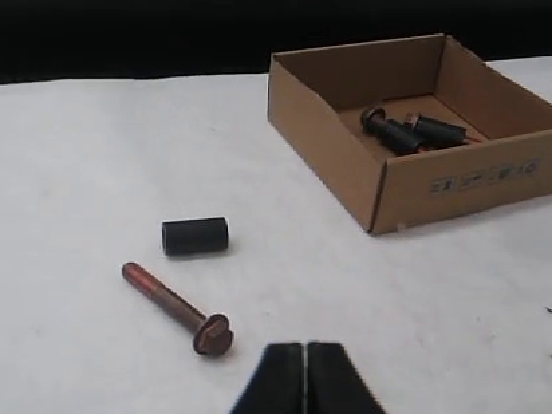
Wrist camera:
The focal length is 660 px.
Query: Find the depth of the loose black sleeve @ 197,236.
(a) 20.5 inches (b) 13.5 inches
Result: b
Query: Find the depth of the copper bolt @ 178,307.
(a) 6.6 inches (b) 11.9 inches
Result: b
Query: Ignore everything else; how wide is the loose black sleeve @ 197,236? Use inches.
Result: 0.7 inches.
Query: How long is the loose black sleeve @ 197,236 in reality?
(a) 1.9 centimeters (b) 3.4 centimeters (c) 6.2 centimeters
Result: b
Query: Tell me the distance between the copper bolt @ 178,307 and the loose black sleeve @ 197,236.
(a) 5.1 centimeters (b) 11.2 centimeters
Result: a
